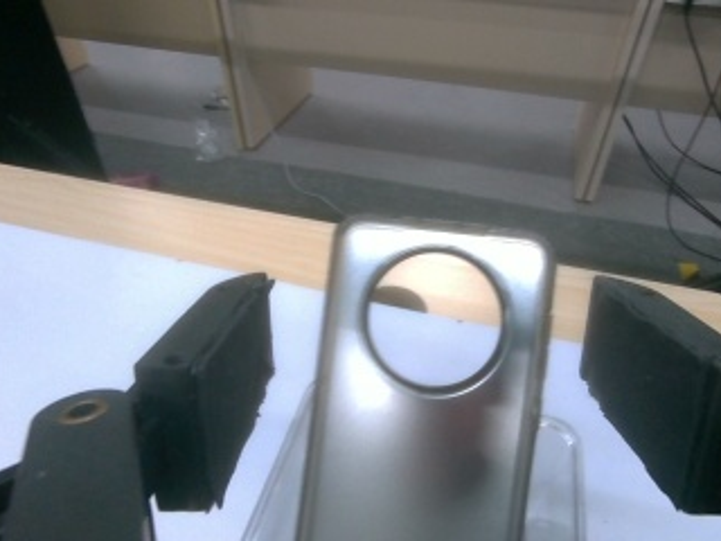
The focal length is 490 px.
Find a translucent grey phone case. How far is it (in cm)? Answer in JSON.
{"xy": [420, 454], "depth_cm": 17.4}
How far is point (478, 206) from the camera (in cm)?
157.1
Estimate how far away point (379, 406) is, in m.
0.179
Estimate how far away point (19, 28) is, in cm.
111.0
